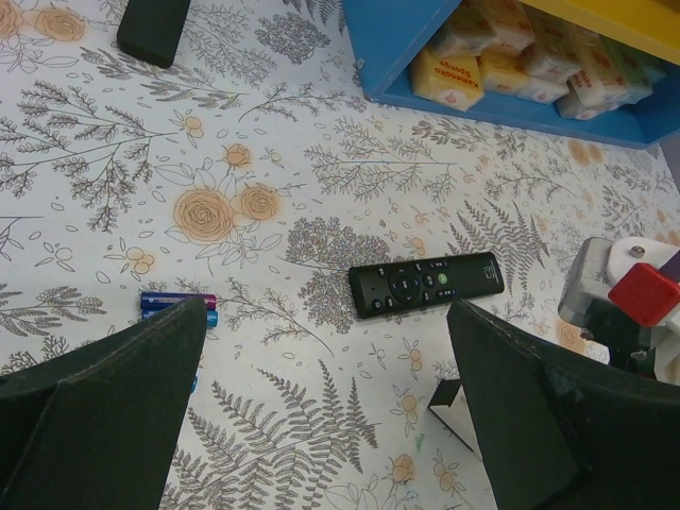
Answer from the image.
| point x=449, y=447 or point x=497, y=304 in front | point x=449, y=447 |
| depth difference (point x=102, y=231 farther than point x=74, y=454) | 17.2 cm |
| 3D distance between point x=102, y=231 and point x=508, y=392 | 23.7 cm |
